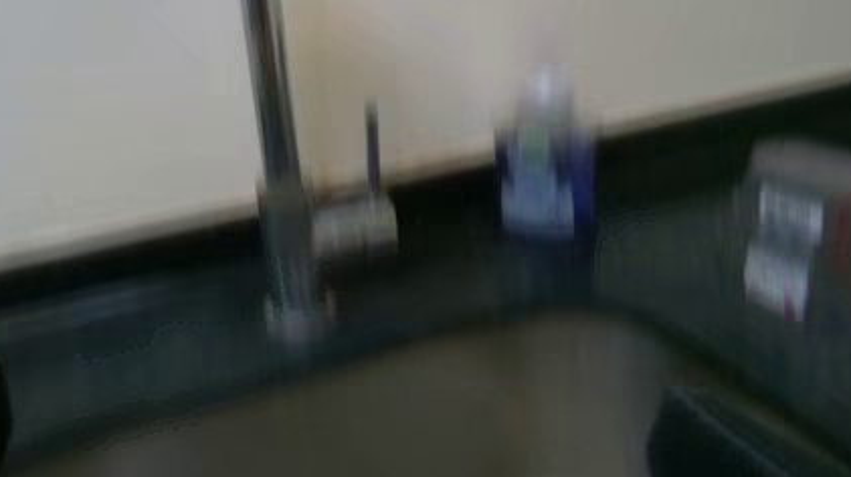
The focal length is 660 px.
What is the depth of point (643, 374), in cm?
39.2
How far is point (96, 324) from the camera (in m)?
0.469
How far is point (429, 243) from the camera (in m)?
0.522
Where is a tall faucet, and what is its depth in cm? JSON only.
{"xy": [271, 108], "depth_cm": 40.2}
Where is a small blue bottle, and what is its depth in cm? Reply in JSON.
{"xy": [544, 176], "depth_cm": 49.7}
